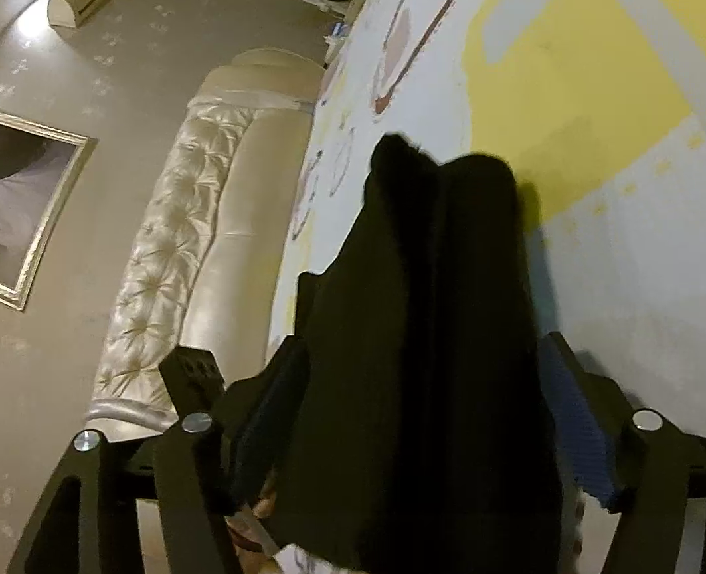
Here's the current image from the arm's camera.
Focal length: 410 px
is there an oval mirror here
No
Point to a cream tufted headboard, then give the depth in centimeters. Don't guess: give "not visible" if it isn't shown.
(185, 232), 132.3 centimetres
